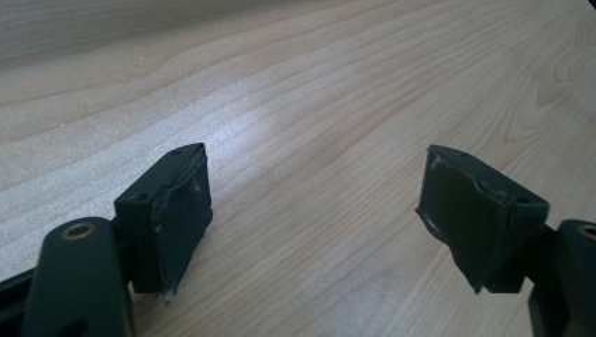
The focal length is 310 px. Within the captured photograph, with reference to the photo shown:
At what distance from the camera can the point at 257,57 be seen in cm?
14.6

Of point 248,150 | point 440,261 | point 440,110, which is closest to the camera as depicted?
point 248,150

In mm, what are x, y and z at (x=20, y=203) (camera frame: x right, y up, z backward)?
(-83, -11, -91)

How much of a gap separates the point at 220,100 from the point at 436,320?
13.5 cm

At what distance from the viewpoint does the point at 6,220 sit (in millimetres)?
88

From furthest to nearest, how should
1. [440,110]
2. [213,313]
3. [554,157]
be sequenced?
1. [554,157]
2. [440,110]
3. [213,313]

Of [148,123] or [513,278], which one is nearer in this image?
[513,278]

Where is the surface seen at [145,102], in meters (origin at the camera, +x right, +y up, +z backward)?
(-0.058, 0.025, -0.117)

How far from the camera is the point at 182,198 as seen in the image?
7.7cm

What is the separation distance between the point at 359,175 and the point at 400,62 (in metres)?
0.09

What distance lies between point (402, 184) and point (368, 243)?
0.04m

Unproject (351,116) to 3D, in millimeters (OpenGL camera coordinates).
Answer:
(27, 27, -157)

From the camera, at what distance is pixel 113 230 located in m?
0.07

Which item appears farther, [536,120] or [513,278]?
[536,120]

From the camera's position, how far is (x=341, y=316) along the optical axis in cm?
11.8

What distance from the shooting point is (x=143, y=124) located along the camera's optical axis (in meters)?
0.11

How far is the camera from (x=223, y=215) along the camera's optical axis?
11.4 centimetres

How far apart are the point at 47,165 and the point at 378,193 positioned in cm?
12.9

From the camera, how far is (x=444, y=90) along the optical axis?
197mm

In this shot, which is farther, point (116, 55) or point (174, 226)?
point (116, 55)

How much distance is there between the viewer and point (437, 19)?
22.6cm

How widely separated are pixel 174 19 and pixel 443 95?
0.528 ft

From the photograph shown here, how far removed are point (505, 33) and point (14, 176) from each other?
33.9cm
